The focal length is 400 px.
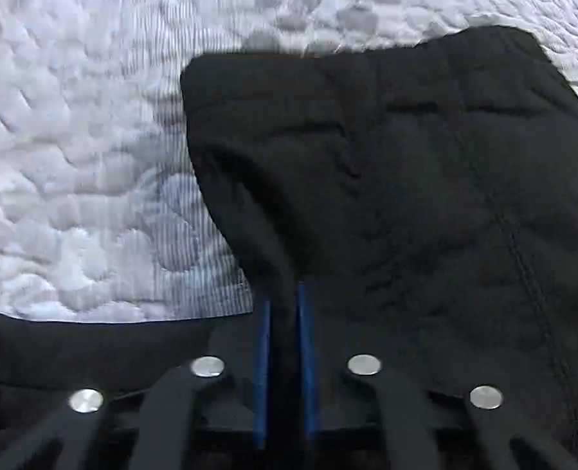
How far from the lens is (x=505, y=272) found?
0.395ft

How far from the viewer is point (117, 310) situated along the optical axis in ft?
0.399

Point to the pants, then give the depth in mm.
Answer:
(412, 169), 131 mm

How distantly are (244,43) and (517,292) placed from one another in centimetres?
15.3

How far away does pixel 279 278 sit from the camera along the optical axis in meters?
0.114

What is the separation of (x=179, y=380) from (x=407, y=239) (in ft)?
0.275

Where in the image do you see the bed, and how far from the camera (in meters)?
[26, 71], 0.160 meters

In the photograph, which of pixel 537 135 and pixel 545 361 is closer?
pixel 545 361

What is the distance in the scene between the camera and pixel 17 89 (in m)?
0.156

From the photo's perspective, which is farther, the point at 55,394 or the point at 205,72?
the point at 205,72

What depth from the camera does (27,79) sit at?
158mm

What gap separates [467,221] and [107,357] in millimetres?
125

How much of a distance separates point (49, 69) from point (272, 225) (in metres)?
0.144

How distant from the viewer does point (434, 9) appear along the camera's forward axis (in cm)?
17.4

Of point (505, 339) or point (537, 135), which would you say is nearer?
point (505, 339)

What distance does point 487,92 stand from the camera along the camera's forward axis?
144 millimetres

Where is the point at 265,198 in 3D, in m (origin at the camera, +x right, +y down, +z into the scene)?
(-0.008, -0.012, 0.125)

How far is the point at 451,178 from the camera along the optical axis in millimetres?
130

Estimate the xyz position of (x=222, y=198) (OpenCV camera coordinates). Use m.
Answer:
(-0.021, -0.012, 0.125)
